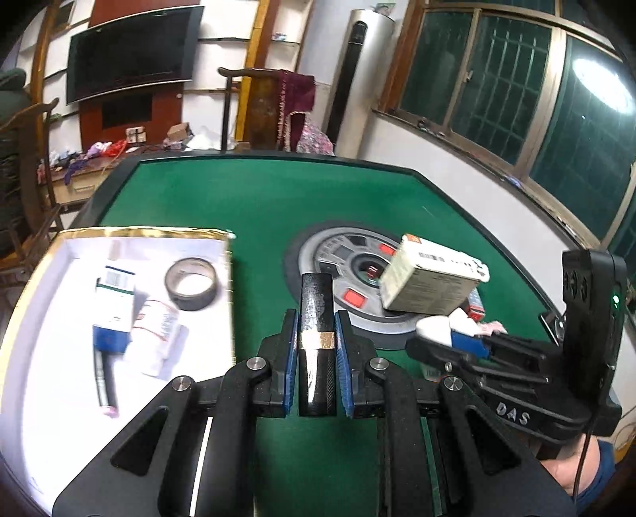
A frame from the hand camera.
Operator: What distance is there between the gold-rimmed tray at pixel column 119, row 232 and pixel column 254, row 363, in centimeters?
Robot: Around 25.1 centimeters
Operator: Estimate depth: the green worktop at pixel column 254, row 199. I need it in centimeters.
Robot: Around 39.1 centimeters
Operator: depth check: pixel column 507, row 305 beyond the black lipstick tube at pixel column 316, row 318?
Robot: Yes
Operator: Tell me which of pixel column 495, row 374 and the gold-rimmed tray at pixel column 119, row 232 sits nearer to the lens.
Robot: Pixel column 495, row 374
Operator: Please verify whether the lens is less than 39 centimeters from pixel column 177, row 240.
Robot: Yes
